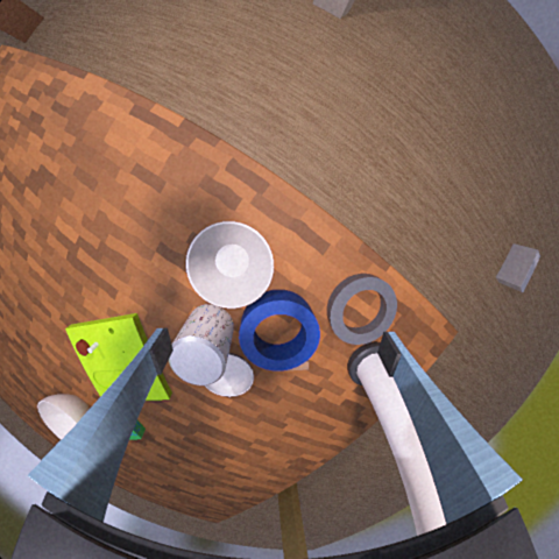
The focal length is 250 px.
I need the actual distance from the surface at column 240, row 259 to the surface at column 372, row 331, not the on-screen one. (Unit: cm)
24 centimetres
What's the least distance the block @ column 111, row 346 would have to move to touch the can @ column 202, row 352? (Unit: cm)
9 centimetres
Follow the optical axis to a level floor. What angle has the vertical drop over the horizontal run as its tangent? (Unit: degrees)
73°
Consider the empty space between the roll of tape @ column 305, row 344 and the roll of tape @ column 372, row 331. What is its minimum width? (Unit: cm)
2 centimetres
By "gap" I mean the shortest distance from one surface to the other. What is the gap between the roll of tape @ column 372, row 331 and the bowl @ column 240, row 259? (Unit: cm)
10 centimetres
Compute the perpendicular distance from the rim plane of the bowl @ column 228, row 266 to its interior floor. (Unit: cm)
4 centimetres
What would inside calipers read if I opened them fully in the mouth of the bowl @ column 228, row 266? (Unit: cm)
11 centimetres
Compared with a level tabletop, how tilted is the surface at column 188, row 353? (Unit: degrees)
0°
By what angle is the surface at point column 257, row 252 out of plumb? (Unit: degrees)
42°
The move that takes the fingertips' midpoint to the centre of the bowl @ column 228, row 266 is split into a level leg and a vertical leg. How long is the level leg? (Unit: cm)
5 centimetres
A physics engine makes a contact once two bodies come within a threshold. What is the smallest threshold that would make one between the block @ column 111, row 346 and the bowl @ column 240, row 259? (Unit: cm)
14 centimetres
